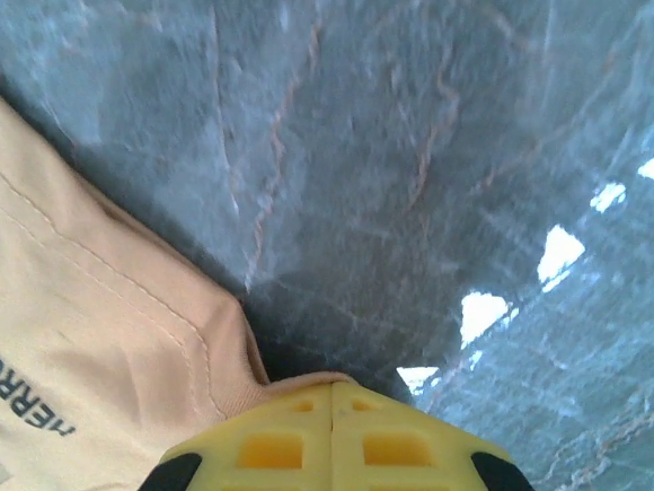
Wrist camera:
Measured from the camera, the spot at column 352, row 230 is 8.5 cm away.
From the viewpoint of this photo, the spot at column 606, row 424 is 9.2 cm away.
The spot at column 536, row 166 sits 7.3 cm from the camera.
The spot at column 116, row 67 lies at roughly 8.0 cm from the camera.
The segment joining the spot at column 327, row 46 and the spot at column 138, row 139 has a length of 4.1 cm.
